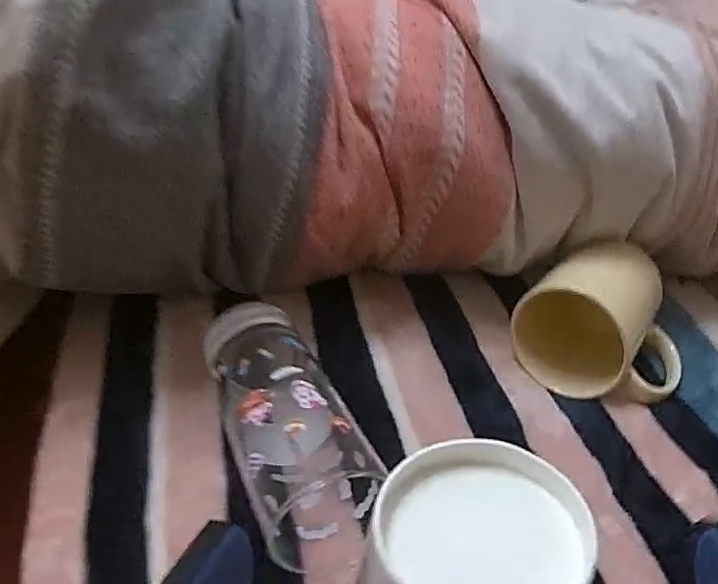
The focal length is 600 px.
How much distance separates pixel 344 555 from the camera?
0.251 metres

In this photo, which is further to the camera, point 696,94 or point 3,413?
point 696,94

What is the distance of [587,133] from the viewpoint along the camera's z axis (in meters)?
0.327

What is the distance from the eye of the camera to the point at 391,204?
35.1 centimetres

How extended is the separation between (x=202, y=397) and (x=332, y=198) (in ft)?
0.436

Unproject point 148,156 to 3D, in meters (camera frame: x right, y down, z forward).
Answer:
(-0.104, -0.066, 0.271)

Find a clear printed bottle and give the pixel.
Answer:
[295,442]

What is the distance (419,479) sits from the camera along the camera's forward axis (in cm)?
14.7

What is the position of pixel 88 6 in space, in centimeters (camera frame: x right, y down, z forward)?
(-12.8, -13.0, 22.8)

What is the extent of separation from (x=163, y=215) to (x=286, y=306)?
0.129m

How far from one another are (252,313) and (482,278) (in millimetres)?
200

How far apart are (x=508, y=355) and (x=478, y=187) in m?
0.115

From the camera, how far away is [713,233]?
0.382m

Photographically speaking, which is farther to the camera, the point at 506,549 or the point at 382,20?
the point at 382,20

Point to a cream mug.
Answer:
(594,331)

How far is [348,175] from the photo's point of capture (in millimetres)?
329

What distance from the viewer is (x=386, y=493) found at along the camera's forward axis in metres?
0.138

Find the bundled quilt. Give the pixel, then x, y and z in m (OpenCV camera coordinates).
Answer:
(188,94), at (-0.085, -0.095, 0.268)

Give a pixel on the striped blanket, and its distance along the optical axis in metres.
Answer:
[24,510], 0.247 metres

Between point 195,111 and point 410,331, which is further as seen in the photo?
point 410,331

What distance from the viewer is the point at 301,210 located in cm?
33.0
